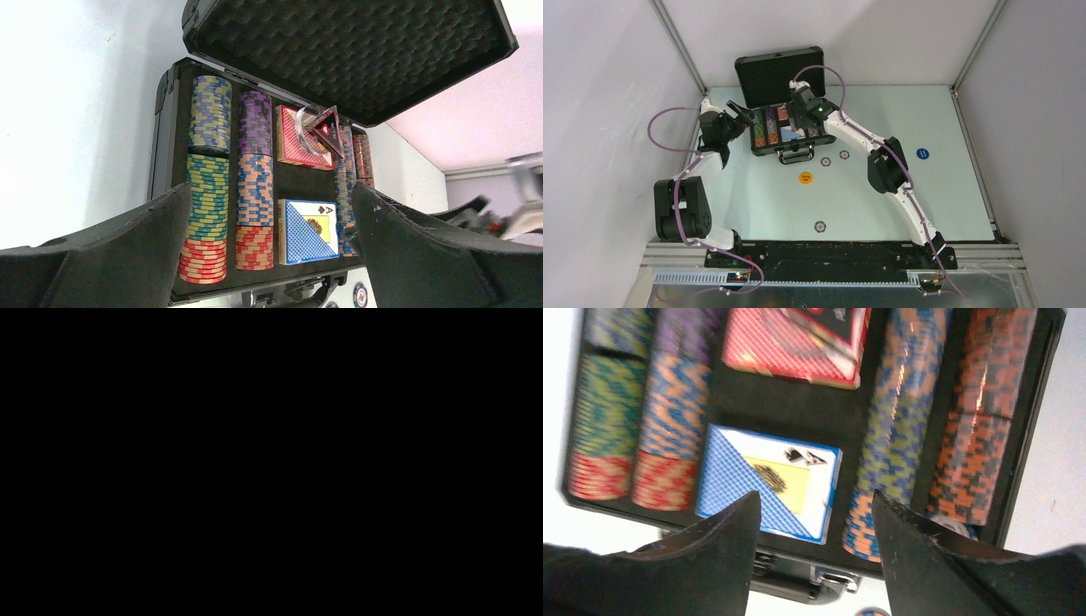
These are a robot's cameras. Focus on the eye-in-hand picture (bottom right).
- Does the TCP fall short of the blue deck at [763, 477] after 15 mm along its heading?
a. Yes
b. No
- a
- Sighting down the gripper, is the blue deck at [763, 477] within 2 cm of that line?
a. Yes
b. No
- b
